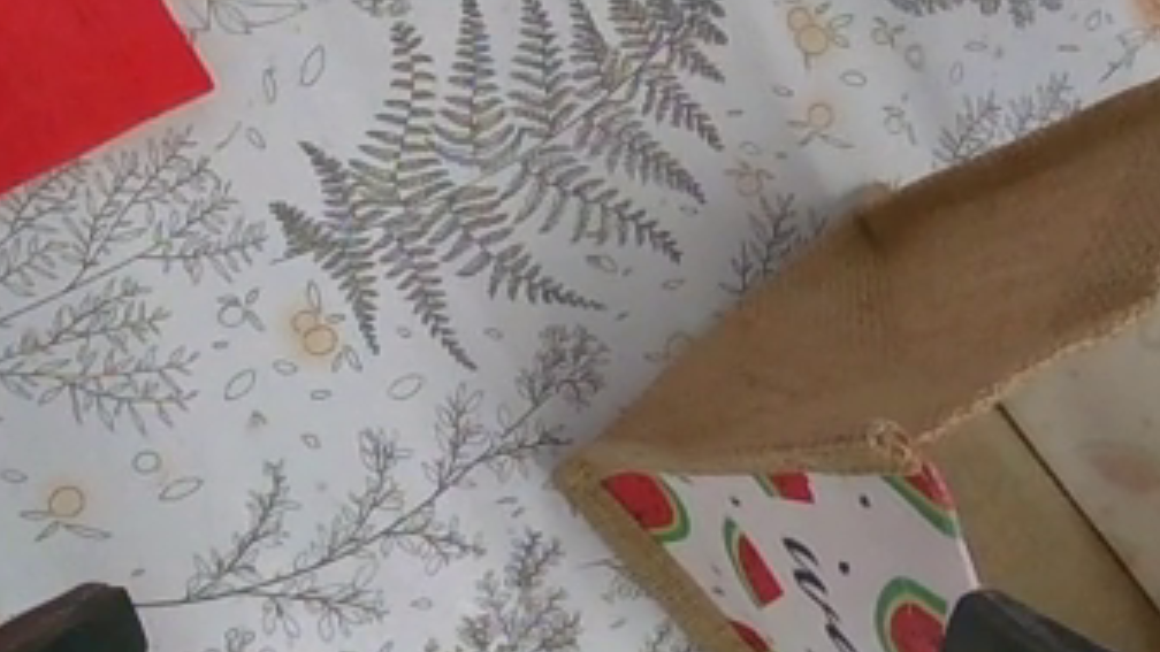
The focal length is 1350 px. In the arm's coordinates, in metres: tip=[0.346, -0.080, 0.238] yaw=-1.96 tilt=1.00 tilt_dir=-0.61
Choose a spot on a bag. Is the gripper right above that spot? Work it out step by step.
Bag: at (1009, 284)
Going straight down, the gripper lands at: (279, 581)
Gap right in the picture ≈ 0.147 m
Gap up in the picture ≈ 0.068 m
Picture right, in the arm's axes = (cos(yaw), sin(yaw)) = (cos(-1.96), sin(-1.96)) = (-0.379, -0.925)
Picture up, in the arm's axes = (-sin(yaw), cos(yaw)) = (0.925, -0.379)
Move = gap right × picture right + gap up × picture up = 0.147 × (-0.379, -0.925) + 0.068 × (0.925, -0.379) = (0.007, -0.162) m
New position = tip + move = (0.346, -0.080) + (0.007, -0.162) = (0.353, -0.242) m
Length of the move = √(0.007² + (-0.162)²) = 0.162 m
Lined up (within 0.02 m)? 0.162 ≥ 0.02, so no
